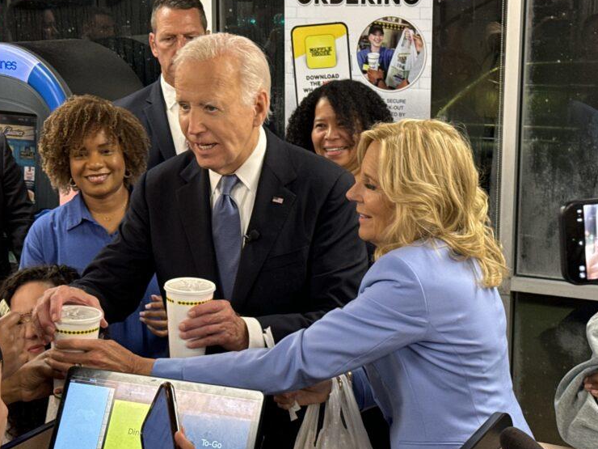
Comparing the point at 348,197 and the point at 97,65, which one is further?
the point at 97,65

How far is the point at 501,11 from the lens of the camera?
4219mm

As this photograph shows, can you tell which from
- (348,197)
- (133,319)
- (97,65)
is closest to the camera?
(348,197)

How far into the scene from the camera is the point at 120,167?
320 centimetres

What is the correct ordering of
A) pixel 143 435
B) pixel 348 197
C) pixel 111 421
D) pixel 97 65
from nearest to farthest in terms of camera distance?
1. pixel 143 435
2. pixel 111 421
3. pixel 348 197
4. pixel 97 65

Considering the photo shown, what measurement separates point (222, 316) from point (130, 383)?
356mm

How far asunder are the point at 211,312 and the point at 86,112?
133cm

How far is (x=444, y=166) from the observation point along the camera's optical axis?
2.11 meters

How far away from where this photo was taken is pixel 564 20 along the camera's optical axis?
4125 millimetres

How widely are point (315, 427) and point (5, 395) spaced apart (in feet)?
2.52

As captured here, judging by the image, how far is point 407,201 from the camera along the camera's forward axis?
2089 millimetres

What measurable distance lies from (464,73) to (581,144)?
0.65m

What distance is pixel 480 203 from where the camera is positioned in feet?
7.19

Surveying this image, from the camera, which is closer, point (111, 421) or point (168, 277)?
point (111, 421)

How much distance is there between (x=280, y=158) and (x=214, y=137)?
0.71 ft

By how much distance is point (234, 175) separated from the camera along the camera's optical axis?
2498 millimetres

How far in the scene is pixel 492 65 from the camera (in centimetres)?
428

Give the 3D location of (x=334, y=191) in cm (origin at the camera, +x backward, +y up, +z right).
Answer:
(-249, 9, 10)

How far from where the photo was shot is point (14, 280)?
8.98 feet

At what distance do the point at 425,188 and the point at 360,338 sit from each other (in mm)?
378

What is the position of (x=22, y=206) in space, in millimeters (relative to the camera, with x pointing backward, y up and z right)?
(-4376, 87, -1354)

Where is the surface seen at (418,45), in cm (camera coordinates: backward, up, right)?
(-440, 88, 59)

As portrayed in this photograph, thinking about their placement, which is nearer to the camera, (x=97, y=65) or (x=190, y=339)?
(x=190, y=339)
